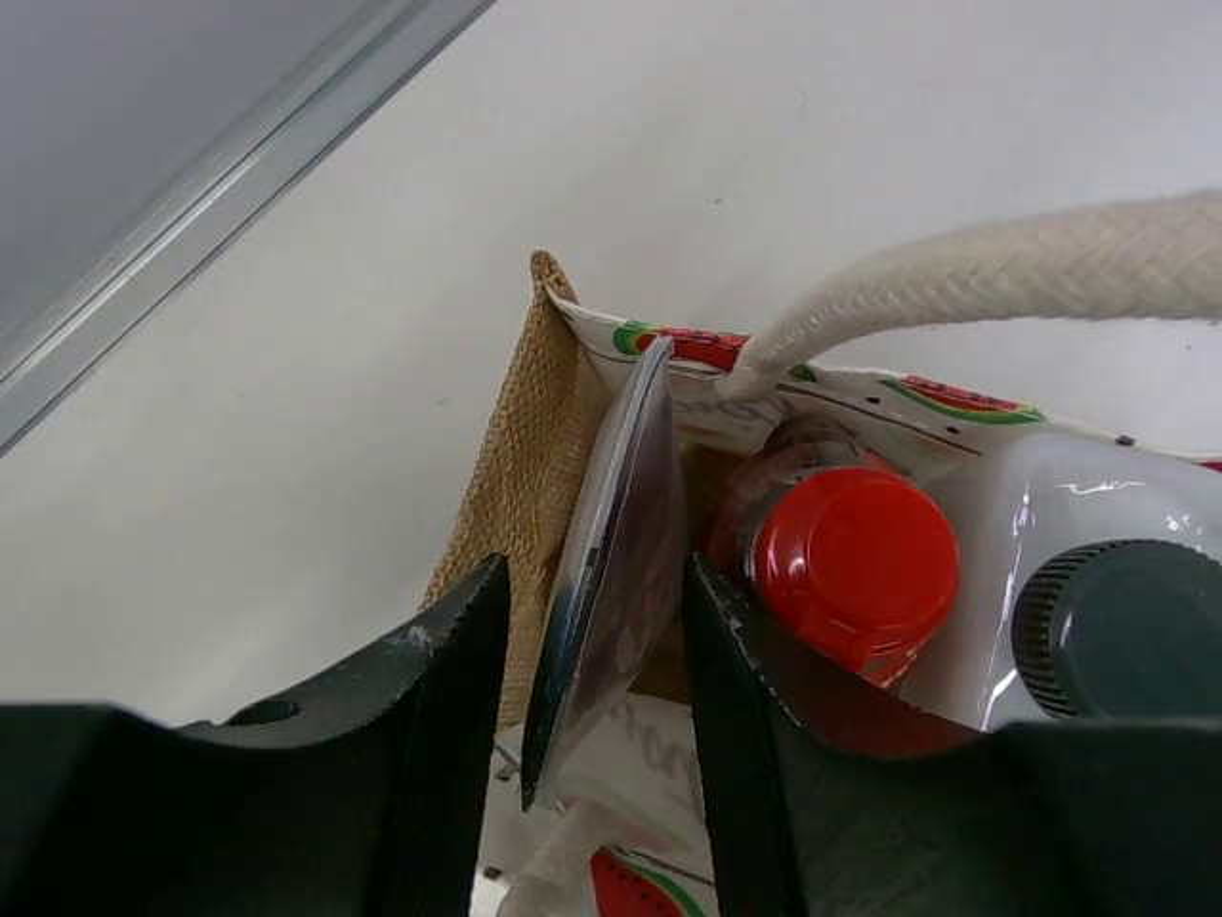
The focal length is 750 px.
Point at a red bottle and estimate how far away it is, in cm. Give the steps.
Location: (846, 553)
Edges: (781, 618), (902, 475)
Size in pixels = √((902 − 781)² + (618 − 475)²) = 187 px
Real size ≈ 2.6 cm
Distance = focal length × real size ÷ size in pixels = 750 × 2.6 ÷ 187 = 10.4 cm
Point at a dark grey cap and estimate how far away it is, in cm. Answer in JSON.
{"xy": [1117, 619], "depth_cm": 11.9}
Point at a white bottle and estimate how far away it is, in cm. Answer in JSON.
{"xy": [1051, 495], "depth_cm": 13.9}
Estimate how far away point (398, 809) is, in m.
0.07
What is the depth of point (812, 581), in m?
0.10
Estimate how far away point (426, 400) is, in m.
0.33
